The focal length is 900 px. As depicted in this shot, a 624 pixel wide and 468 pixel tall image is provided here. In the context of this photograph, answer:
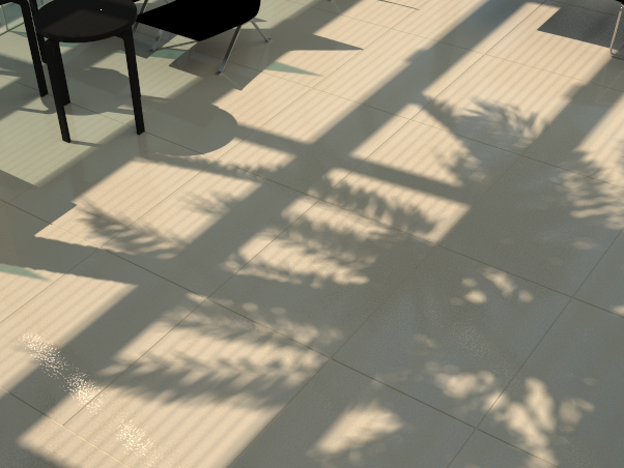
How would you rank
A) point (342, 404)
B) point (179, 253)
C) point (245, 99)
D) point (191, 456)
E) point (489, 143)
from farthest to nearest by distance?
point (245, 99) > point (489, 143) > point (179, 253) > point (342, 404) > point (191, 456)

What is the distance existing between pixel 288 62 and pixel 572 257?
289 centimetres

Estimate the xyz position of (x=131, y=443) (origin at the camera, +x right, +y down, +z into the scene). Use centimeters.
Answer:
(-86, 100, 418)

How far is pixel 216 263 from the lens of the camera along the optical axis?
5.25 meters

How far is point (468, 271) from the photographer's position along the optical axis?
17.1 feet

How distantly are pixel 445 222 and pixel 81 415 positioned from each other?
250 cm

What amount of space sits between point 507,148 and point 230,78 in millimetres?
2145

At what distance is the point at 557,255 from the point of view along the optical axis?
5.33 m

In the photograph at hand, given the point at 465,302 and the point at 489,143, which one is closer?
the point at 465,302

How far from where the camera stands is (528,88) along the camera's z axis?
269 inches

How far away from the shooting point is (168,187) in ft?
19.2

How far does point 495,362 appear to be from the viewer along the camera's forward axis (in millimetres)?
4639

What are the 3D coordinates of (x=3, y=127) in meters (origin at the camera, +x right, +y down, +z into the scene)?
(-2.20, -0.76, 6.44)

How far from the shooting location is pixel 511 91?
6.81m

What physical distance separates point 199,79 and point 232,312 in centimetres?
264

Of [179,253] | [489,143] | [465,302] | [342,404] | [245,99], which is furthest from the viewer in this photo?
[245,99]

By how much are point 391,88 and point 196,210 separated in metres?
1.98

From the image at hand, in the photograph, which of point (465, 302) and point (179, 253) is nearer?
point (465, 302)

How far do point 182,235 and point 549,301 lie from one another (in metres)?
2.14

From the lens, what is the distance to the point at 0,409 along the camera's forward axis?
433 centimetres

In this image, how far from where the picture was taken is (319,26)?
25.1ft

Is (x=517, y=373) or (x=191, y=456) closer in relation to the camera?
(x=191, y=456)

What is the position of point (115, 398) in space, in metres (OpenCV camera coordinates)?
(-0.98, 0.82, 4.40)
